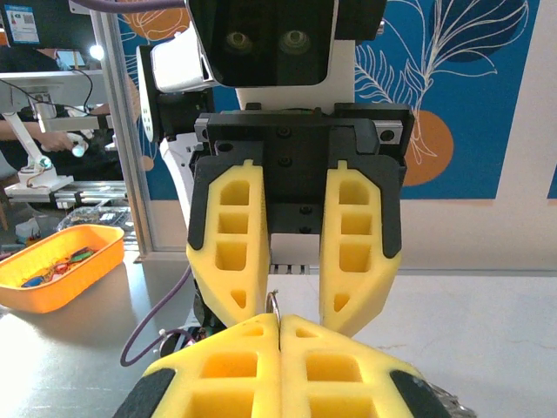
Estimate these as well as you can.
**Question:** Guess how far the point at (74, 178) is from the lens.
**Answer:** approximately 131.7 cm

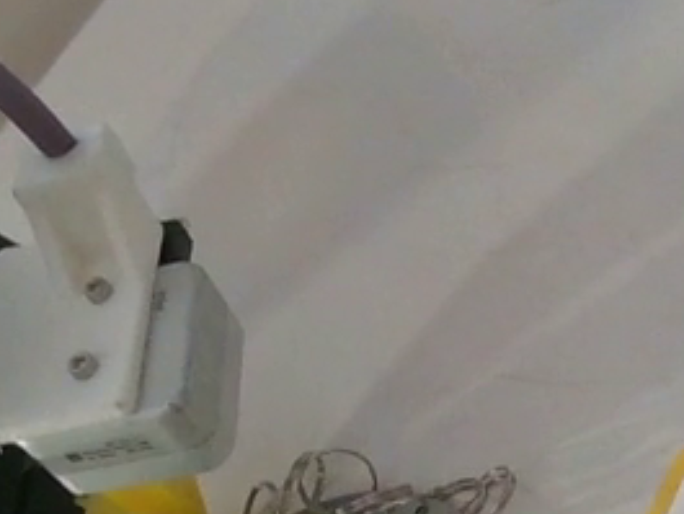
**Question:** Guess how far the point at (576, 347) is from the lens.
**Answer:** approximately 27.4 cm

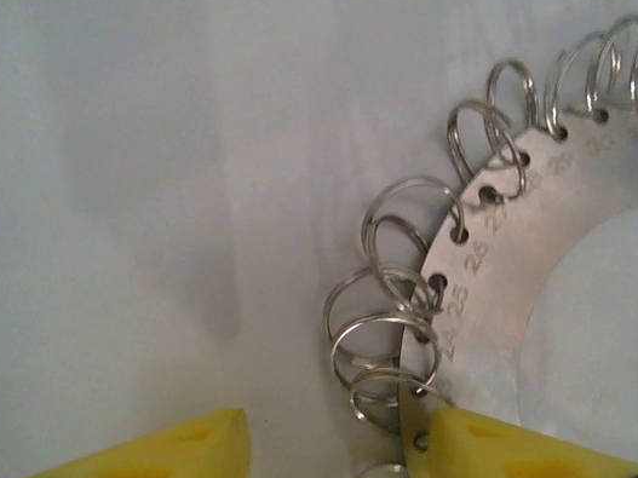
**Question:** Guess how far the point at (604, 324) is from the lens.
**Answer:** approximately 11.1 cm

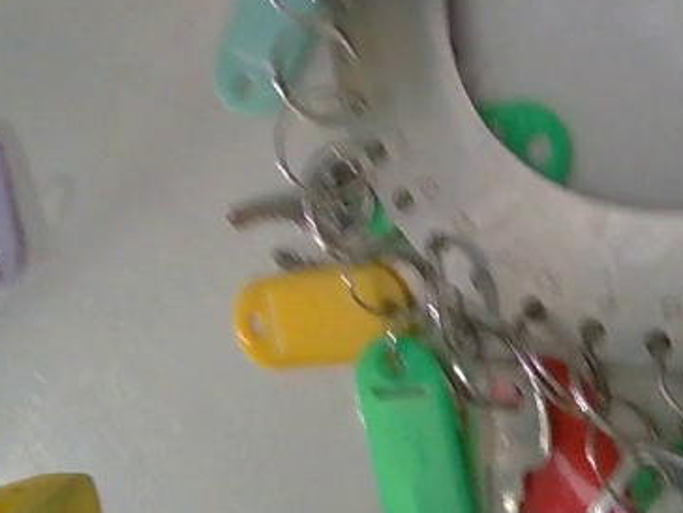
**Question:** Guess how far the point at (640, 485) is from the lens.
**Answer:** approximately 13.0 cm

